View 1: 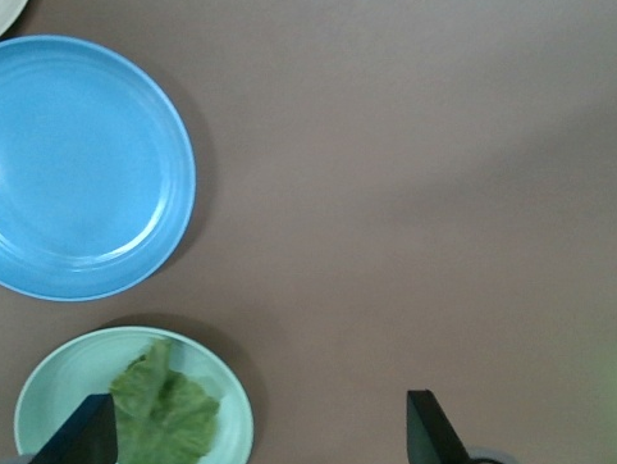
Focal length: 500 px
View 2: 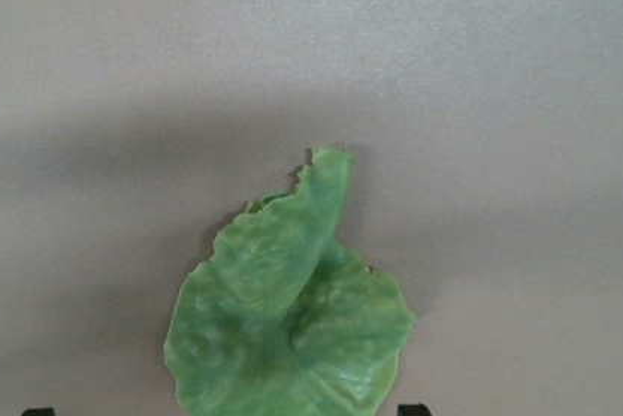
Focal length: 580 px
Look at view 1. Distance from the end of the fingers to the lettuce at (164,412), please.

It's 30.9 centimeters.

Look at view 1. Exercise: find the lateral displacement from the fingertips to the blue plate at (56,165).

17.2 centimeters to the left, more or less.

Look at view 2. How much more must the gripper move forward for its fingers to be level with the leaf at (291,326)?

9.5 centimeters ahead.

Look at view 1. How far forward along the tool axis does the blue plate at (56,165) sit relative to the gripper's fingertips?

Roughly 23.2 centimeters ahead of the tips.

